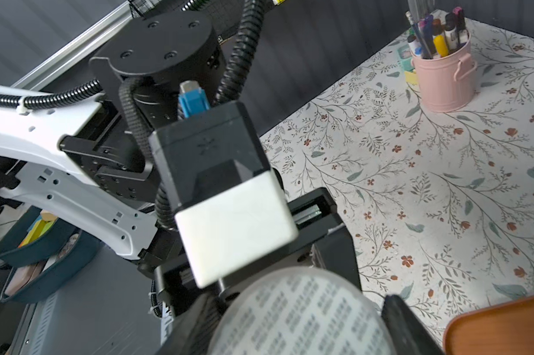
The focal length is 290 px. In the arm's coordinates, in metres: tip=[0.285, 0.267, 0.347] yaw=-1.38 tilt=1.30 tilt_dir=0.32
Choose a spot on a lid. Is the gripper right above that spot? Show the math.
Lid: at (301, 341)
Where the gripper would land: (305, 313)
Offset right in the picture ≈ 0.007 m
Offset up in the picture ≈ -0.012 m
Picture right, in the arm's axes = (cos(yaw), sin(yaw)) = (cos(-1.38), sin(-1.38)) = (0.190, -0.982)
Picture up, in the arm's axes = (-sin(yaw), cos(yaw)) = (0.982, 0.190)
Move = offset right × picture right + offset up × picture up = 0.007 × (0.190, -0.982) + (-0.012) × (0.982, 0.190) = (-0.010, -0.009) m
New position = tip + move = (0.285, 0.267) + (-0.010, -0.009) = (0.275, 0.258) m
Length of the move = √((-0.010)² + (-0.009)²) = 0.013 m
Lined up (within 0.02 m)? 0.013 < 0.02, so yes
